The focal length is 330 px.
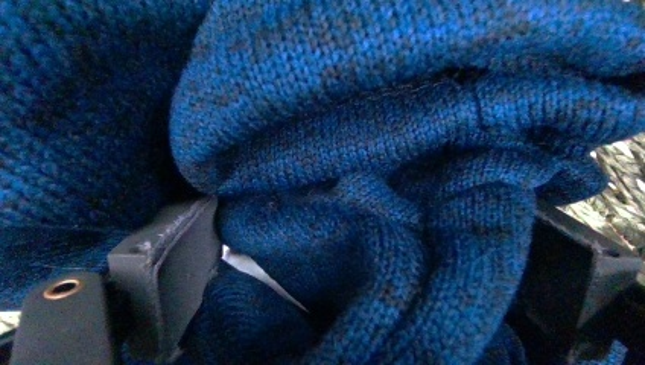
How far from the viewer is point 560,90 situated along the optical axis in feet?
0.197

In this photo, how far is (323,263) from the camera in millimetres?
80

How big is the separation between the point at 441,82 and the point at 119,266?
0.234 ft

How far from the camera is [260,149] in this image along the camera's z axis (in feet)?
0.246

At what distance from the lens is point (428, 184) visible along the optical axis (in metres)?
0.074

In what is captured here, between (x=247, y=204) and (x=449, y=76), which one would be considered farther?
(x=247, y=204)

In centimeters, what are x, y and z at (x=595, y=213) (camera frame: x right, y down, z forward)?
(9.7, 1.1, 11.7)

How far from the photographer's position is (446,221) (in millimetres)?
69

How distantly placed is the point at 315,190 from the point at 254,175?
15 millimetres

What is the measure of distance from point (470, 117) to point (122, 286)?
7.4 centimetres

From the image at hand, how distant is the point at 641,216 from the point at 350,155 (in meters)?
0.110

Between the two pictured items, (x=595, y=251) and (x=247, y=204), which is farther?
(x=247, y=204)

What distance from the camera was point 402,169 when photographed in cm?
7.4

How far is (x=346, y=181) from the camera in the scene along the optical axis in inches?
2.86

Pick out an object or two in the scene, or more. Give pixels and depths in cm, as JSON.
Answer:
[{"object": "white tag", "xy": [254, 268], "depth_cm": 9.3}, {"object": "blue knitted garment", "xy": [364, 120], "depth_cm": 6.8}]

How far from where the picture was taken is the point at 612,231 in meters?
0.116

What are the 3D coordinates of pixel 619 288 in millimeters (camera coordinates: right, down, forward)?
(58, 21, 64)
